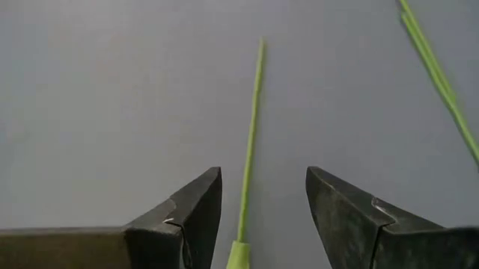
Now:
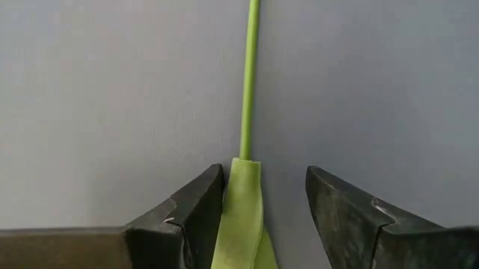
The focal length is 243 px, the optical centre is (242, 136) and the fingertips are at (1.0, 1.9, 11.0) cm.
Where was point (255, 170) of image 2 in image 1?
[246, 252]
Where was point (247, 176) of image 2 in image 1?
[239, 258]
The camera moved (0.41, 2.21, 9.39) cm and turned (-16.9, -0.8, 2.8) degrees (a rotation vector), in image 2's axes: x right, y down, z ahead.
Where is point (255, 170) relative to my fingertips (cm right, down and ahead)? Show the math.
Match in image 1: (246, 252)
Lens distortion: too large to triangulate
Depth ≈ 10.3 cm
Right of the camera = (x - centre x) · depth / focal length = (255 - 242) · 10.3 / 243 = 0.6 cm
Down from the camera = (y - centre y) · depth / focal length = (170 - 136) · 10.3 / 243 = 1.4 cm
From the fingertips = (right, down, depth) - fingertips = (0.6, 1.4, 10.3) - (1.0, 1.9, 11.0) = (-0.4, -0.5, -0.7) cm
Between the fingers? yes
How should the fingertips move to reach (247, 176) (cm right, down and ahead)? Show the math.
Match in image 1: (239, 258)
Lens distortion: small
With the camera's turn undone = (239, 258) rotated by (16.9, 0.8, -2.8) degrees = (246, 178)
Shift in y = 178 - 176 = 2 px, too small to triangulate
Depth ≈ 10.2 cm
Right of the camera = (x - centre x) · depth / focal length = (247 - 242) · 10.2 / 243 = 0.2 cm
Down from the camera = (y - centre y) · depth / focal length = (176 - 136) · 10.2 / 243 = 1.7 cm
From the fingertips = (right, down, depth) - fingertips = (0.2, 1.7, 10.2) - (1.0, 1.9, 11.0) = (-0.8, -0.2, -0.8) cm
Between the fingers? yes
